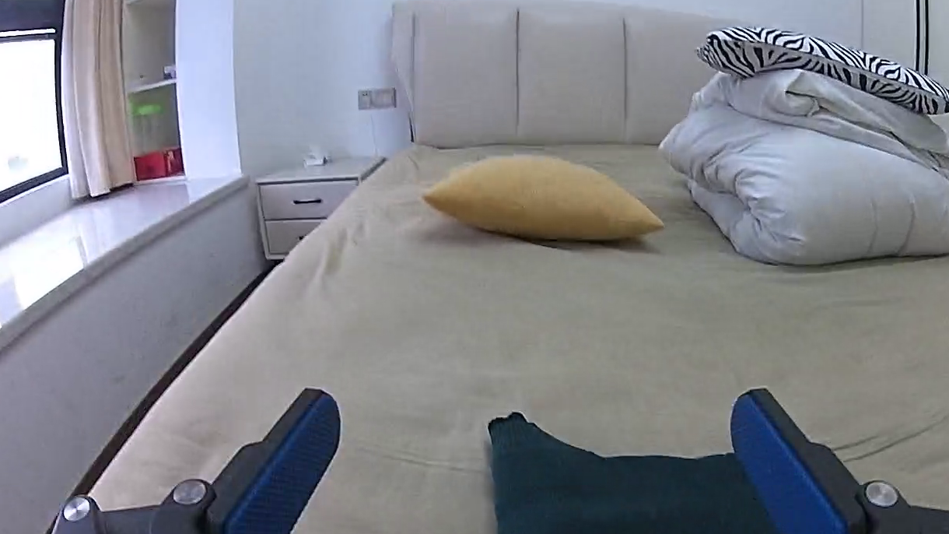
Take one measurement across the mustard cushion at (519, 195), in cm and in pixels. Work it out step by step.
Actual size ≈ 38.6 cm
Edge pixels: (427, 190), (644, 204)
Size in the image = sqrt((644 - 427)^2 + (204 - 190)^2) = 217 px
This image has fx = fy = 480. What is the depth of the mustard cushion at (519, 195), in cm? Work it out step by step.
Distance from the camera = focal length * actual size / size in the image = 480 * 38.6 / 217 = 85.4 cm
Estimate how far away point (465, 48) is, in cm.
188.3
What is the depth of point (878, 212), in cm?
70.2
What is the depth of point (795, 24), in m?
1.951
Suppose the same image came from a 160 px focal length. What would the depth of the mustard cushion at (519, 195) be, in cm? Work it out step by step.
Distance from the camera = focal length * actual size / size in the image = 160 * 38.6 / 217 = 28.5 cm
